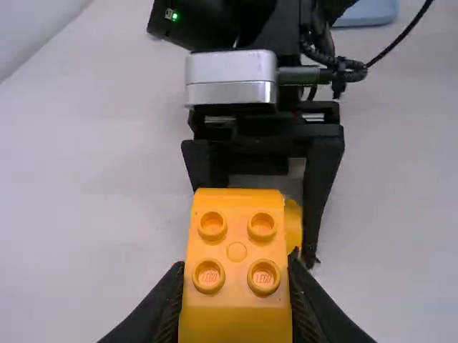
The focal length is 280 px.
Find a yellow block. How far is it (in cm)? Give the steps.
Location: (236, 291)
Edge pixels: (185, 265), (287, 265)
Size in the image = 287 − 185 = 102 px
Physical size ≈ 3.2 cm
Depth = focal length × physical size / size in the image = 280 × 3.2 / 102 = 8.8 cm
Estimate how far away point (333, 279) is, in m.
0.18
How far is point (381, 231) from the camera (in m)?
0.20
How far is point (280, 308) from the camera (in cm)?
8.1
